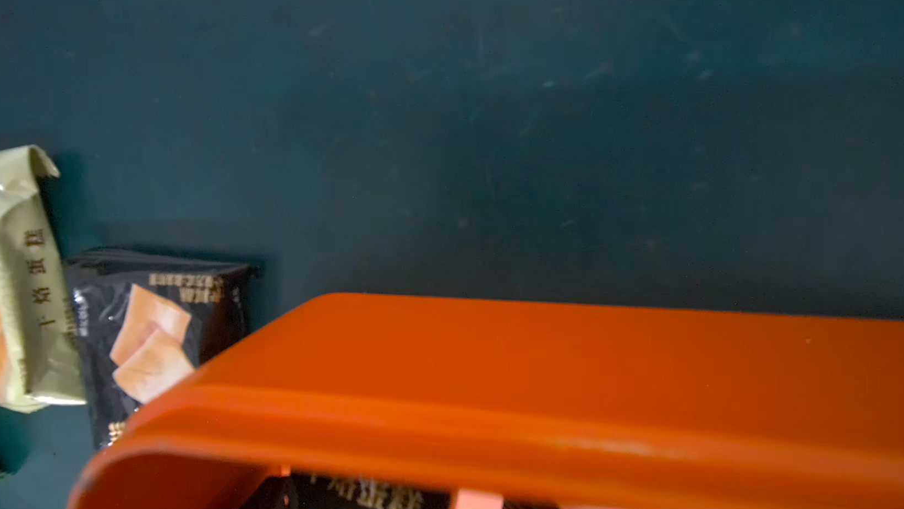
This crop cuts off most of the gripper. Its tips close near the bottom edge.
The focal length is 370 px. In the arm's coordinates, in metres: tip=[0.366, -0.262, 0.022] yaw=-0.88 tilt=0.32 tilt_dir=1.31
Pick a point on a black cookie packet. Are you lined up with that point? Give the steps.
Black cookie packet: at (158, 308)
Where the gripper would land: (401, 502)
Gap right in the image ≈ -0.063 m
Gap up in the image ≈ 0.047 m
Image right, in the arm's axes = (cos(yaw), sin(yaw)) = (cos(-0.88), sin(-0.88)) = (0.637, -0.771)
Image up, in the arm's axes = (-sin(yaw), cos(yaw)) = (0.771, 0.637)
Move = gap right × image right + gap up × image up = -0.063 × (0.637, -0.771) + 0.047 × (0.771, 0.637) = (-0.004, 0.079) m
New position = tip + move = (0.366, -0.262) + (-0.004, 0.079) = (0.362, -0.183) m
Distance to move = √((-0.004)² + 0.079²) = 0.079 m
Lined up (within 0.02 m)? 0.079 ≥ 0.02, so no
